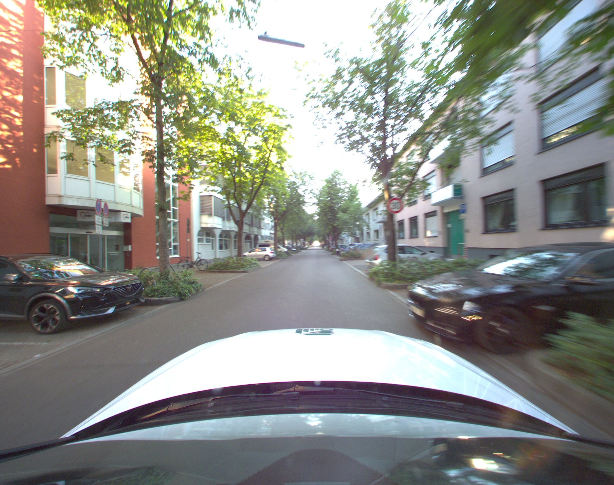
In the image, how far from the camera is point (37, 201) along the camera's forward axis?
917 cm

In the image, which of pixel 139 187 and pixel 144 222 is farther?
pixel 144 222

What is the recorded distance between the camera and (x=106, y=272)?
235 inches

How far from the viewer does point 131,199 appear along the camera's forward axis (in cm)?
1206

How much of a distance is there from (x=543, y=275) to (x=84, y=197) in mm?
15074

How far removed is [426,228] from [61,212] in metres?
22.2

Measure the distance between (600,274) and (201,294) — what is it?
9.34 metres

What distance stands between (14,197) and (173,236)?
9953 mm

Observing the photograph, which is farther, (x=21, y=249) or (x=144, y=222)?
(x=144, y=222)

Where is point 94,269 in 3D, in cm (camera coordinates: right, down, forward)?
(-568, 74, 602)

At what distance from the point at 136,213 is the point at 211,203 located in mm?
9035

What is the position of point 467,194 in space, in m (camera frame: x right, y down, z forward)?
(9.15, -2.70, 13.50)

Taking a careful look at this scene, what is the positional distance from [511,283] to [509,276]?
1.37 feet

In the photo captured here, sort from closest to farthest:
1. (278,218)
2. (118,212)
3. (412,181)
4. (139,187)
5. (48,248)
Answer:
(412,181), (48,248), (118,212), (139,187), (278,218)

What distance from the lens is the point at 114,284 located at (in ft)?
16.8

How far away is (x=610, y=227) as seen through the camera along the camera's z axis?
698 cm

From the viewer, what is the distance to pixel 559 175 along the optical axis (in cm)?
852

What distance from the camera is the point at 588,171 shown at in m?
7.53

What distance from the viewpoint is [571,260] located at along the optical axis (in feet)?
11.2

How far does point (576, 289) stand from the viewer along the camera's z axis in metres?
3.13

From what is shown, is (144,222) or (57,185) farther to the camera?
(144,222)

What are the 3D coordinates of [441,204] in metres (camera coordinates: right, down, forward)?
(8.99, -2.51, 15.92)

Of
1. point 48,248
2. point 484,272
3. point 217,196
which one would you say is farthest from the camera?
point 217,196
